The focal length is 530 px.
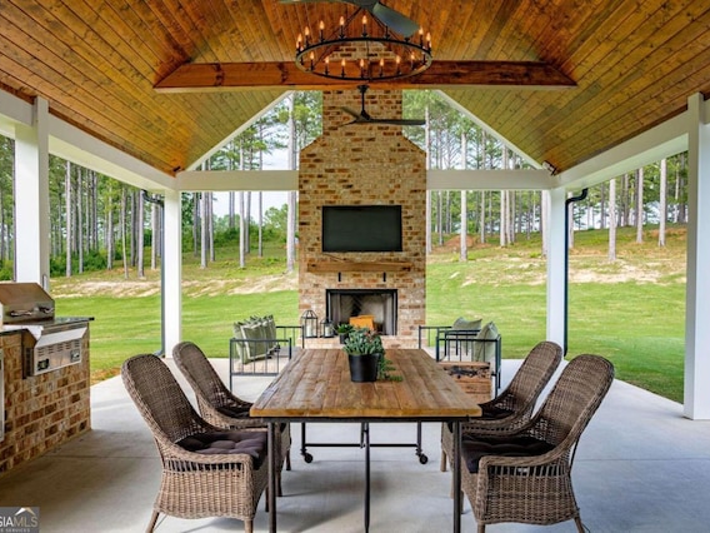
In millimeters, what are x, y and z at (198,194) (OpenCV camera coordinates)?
(-5129, -2350, 17344)

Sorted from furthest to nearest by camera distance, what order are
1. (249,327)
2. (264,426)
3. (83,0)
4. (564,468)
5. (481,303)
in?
(481,303) > (249,327) > (83,0) > (264,426) > (564,468)

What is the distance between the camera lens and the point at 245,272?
16667 millimetres

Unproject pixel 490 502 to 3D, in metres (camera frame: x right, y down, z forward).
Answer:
(0.62, 1.07, 2.40)

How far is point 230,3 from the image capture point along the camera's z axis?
5.37 m

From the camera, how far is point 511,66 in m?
5.74

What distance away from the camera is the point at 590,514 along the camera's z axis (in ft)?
9.66

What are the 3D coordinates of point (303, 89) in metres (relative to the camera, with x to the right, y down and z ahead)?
(-0.58, -2.00, 5.97)

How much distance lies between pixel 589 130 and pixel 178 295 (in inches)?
258

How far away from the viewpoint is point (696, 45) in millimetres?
4175

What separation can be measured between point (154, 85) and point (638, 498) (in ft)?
18.9

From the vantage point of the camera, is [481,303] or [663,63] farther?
[481,303]

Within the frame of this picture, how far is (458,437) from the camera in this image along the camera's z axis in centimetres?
242

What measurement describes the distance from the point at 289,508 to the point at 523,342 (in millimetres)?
9760

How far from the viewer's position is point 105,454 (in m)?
4.01

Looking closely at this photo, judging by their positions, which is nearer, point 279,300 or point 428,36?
point 428,36

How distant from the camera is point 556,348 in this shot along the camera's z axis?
330 centimetres

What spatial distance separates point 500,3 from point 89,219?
16.0 meters

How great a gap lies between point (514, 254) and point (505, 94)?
10640mm

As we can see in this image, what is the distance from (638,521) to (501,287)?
13359 mm

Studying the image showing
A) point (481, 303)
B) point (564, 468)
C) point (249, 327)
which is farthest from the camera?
point (481, 303)

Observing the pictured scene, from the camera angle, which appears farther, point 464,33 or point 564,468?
point 464,33

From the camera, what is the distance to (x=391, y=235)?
26.8 ft
